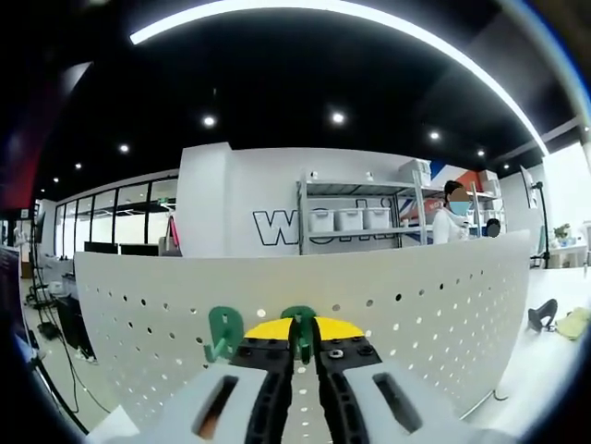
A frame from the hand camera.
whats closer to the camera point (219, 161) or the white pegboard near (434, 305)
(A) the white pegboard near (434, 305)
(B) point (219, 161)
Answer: (A)
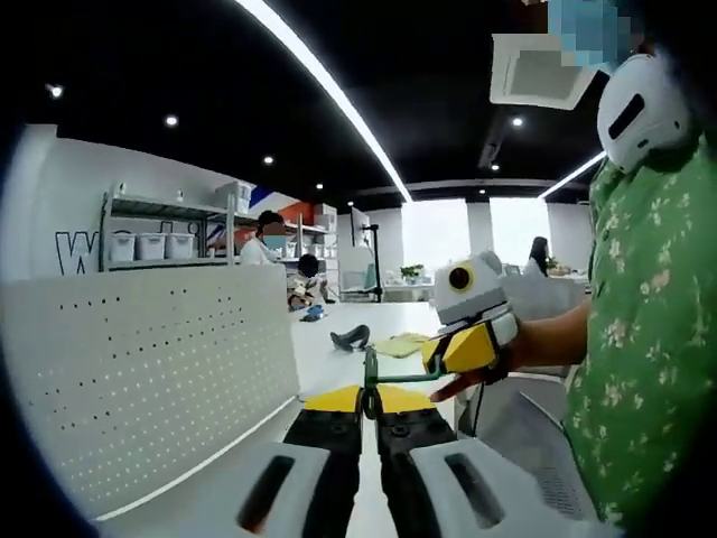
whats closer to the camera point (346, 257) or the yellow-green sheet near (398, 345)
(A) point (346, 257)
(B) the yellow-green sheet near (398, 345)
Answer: (B)
